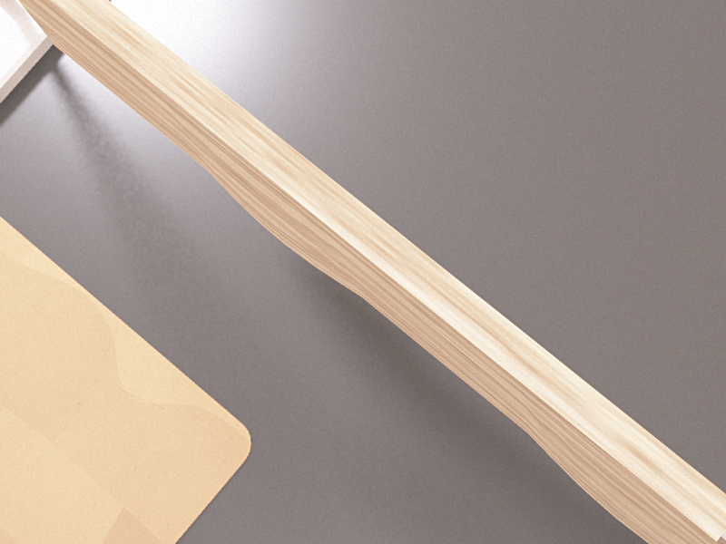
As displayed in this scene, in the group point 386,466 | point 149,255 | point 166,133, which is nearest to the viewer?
point 166,133

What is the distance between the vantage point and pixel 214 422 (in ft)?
2.534

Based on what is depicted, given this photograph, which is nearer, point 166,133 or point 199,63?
point 166,133

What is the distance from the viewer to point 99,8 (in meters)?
0.566

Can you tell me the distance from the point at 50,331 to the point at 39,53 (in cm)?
12.7

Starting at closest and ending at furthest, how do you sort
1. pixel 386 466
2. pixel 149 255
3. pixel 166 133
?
pixel 166 133 < pixel 386 466 < pixel 149 255

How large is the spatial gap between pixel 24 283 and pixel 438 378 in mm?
187

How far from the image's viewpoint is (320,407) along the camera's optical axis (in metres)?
0.765

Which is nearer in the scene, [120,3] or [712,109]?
[712,109]

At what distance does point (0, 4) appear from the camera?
812 mm

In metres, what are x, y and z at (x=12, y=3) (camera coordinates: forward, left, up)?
(0.815, 0.151, 0.116)

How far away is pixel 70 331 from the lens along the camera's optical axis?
2.617 feet

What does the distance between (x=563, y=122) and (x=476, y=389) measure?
8.17 inches

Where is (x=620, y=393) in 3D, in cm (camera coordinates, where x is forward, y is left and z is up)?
(74.0, -10.1, -4.8)

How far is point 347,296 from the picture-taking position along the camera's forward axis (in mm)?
776

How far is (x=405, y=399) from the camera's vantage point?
75.8 centimetres

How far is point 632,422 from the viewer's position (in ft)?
1.631

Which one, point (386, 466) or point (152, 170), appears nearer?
point (386, 466)

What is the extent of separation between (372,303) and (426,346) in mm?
25

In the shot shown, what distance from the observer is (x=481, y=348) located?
0.512 m

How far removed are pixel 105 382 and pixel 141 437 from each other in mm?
29

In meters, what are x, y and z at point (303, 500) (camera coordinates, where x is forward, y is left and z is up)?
(0.756, 0.024, -0.091)

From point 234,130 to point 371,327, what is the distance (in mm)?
237
